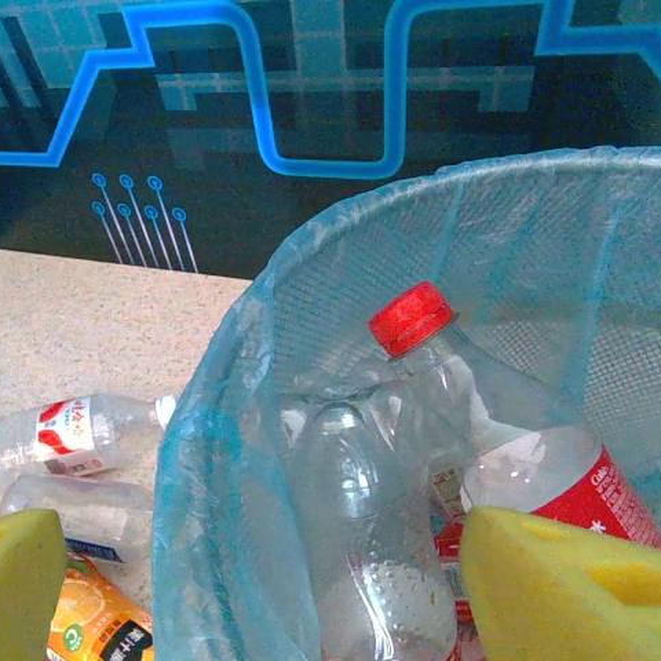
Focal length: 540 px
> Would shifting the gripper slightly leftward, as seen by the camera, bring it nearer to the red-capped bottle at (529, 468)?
No.
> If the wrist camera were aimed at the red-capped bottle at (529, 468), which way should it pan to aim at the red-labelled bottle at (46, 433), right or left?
Left.
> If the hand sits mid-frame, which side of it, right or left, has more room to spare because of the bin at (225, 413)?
Right.
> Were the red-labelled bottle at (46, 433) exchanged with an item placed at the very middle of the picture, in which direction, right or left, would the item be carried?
Left.
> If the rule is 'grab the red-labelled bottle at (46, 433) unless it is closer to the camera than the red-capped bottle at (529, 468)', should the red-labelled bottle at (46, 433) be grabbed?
Yes.
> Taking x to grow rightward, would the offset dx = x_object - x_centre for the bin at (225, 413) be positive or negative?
Negative.
